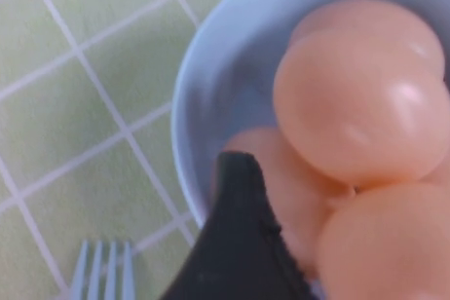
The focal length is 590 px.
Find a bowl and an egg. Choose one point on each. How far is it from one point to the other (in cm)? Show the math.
Bowl: at (224, 85), depth ≈ 22.6 cm
Egg: at (364, 112), depth ≈ 15.4 cm
Difference across the image ≈ 3.0 cm
Depth difference = 22.6 - 15.4 = 7.2 cm
Total distance = sqrt(difference across the image^2 + depth difference^2) = sqrt(3.0^2 + 7.2^2) = 7.8 cm
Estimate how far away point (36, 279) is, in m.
0.227
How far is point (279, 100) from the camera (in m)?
0.172
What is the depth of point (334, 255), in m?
0.163
